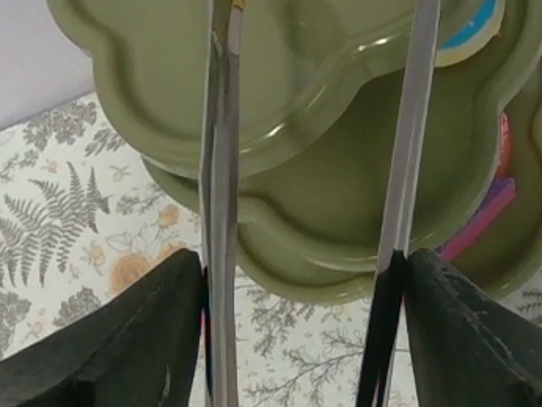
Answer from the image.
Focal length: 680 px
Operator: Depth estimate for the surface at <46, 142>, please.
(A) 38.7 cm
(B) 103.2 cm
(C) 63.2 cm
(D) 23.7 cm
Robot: C
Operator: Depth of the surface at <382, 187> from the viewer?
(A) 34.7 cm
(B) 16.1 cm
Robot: A
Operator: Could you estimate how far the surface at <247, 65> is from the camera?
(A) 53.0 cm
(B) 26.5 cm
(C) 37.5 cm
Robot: B
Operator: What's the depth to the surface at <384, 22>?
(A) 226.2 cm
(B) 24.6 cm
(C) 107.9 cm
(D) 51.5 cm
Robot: B
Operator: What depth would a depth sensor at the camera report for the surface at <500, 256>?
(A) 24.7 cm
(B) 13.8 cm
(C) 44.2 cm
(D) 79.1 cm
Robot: C
